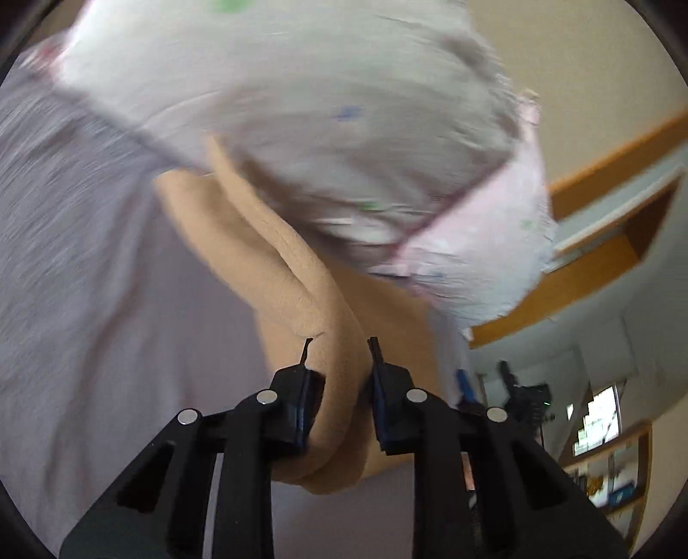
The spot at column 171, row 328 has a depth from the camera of 14.7 cm.
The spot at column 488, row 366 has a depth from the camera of 249.2 cm.
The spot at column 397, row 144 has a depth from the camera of 25.1 cm.
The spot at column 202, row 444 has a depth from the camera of 6.1 cm.
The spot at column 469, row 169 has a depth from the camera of 32.0 cm.
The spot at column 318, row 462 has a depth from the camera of 7.8 cm.
